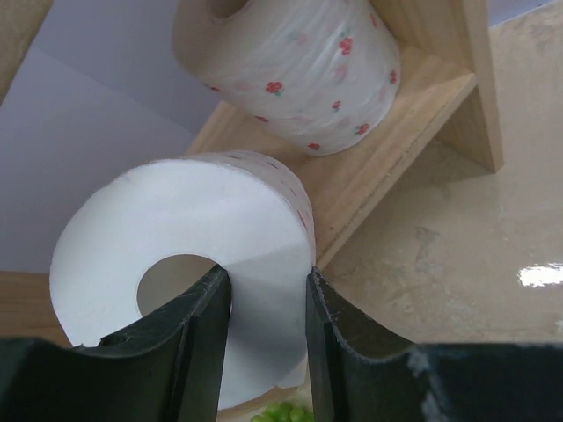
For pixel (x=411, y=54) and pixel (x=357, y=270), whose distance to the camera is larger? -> pixel (x=357, y=270)
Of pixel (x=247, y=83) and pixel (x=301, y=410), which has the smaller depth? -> pixel (x=247, y=83)
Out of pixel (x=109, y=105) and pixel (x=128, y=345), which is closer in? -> pixel (x=128, y=345)
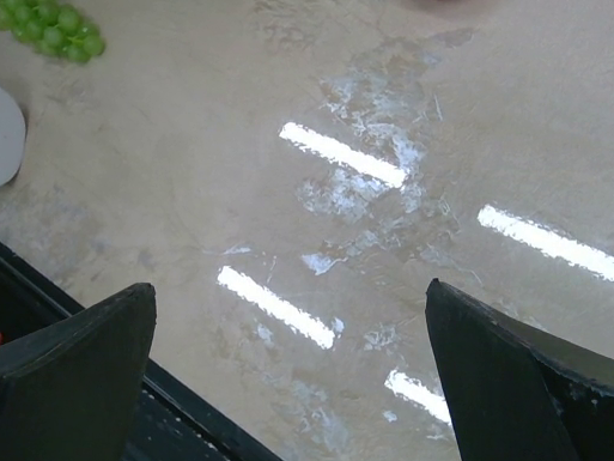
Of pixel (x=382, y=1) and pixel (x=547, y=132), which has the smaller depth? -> pixel (x=547, y=132)
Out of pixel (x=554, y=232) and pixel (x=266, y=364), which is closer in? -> pixel (x=554, y=232)
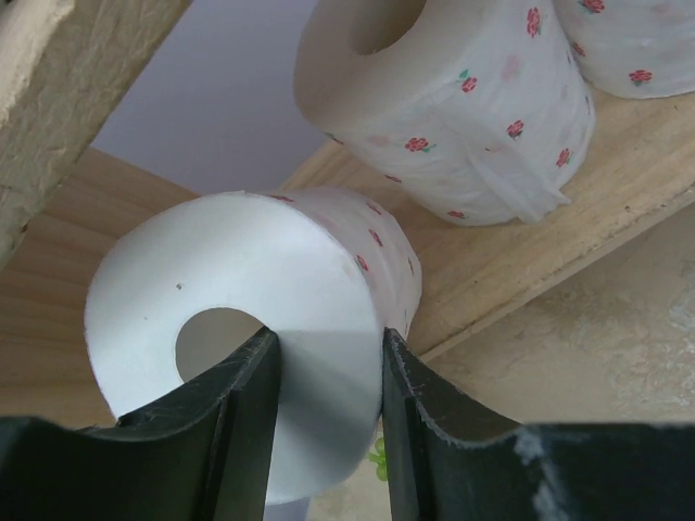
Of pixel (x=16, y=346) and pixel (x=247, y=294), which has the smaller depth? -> pixel (x=247, y=294)
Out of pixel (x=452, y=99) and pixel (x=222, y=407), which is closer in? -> pixel (x=222, y=407)
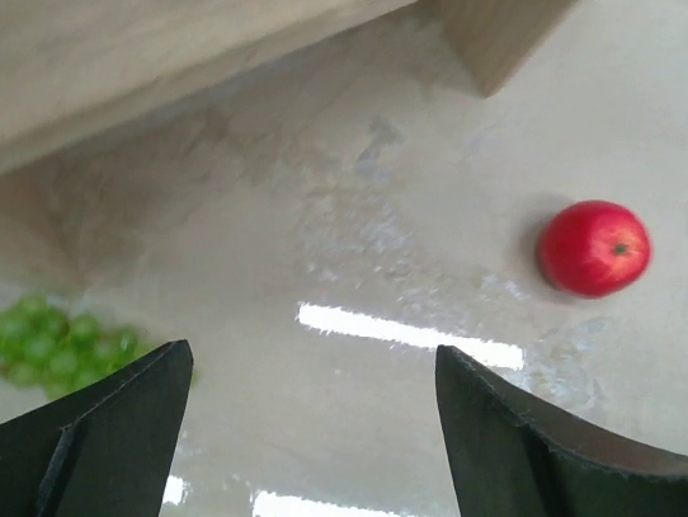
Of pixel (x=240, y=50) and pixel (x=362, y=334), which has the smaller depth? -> pixel (x=240, y=50)
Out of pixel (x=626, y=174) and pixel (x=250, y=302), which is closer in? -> pixel (x=250, y=302)
